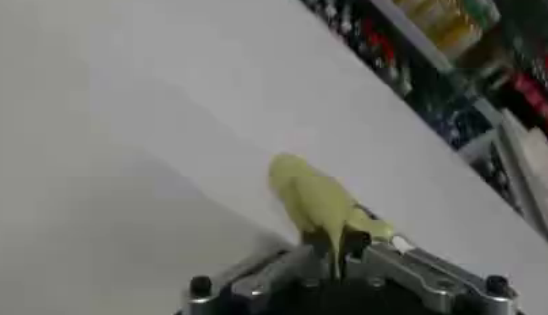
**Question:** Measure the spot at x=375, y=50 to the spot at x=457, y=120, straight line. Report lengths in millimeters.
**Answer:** 445 mm

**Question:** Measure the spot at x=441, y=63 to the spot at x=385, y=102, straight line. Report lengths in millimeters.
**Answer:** 846 mm

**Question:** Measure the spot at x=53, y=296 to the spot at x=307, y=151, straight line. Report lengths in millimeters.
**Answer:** 236 mm

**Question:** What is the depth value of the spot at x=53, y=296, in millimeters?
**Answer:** 195 mm

